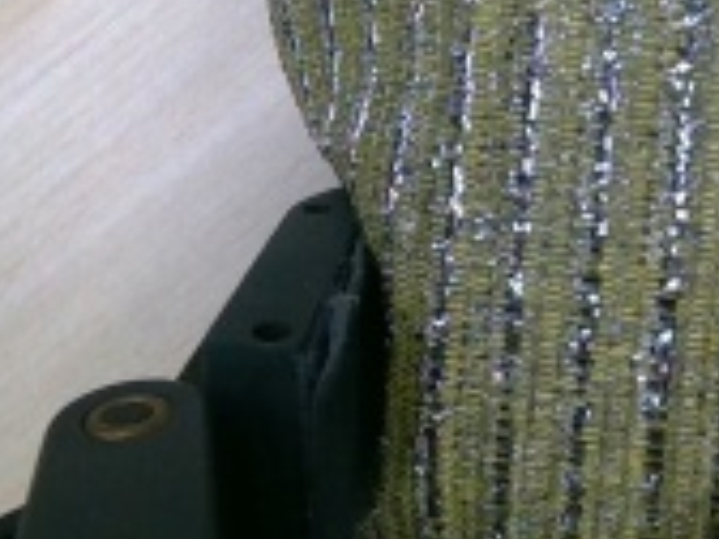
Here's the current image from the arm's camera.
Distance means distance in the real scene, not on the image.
How far off is point (x=370, y=288) from point (x=601, y=49)? Answer: Around 3.0 centimetres
How far off is point (x=644, y=451) from point (x=656, y=361)? Answer: Around 0.8 centimetres
How far off is point (x=353, y=348) from point (x=383, y=361)? Answer: Around 0.9 centimetres
From where this photo was taken, how far away is point (x=383, y=361)? Answer: Around 8.8 centimetres
